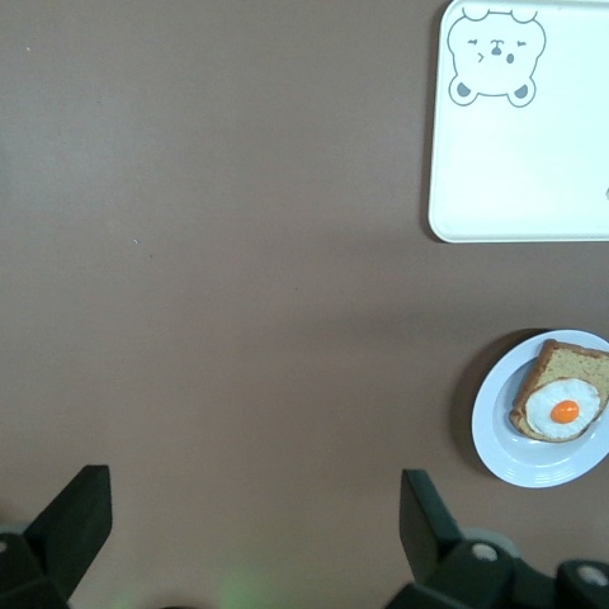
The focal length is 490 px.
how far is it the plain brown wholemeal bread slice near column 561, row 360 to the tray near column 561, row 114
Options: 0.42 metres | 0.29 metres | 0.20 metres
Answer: 0.29 metres
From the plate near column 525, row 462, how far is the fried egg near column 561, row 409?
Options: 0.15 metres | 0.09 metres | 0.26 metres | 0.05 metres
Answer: 0.09 metres
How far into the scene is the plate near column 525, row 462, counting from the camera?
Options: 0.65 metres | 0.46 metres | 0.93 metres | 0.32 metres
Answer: 0.65 metres
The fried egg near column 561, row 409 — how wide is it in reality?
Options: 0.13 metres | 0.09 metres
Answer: 0.09 metres
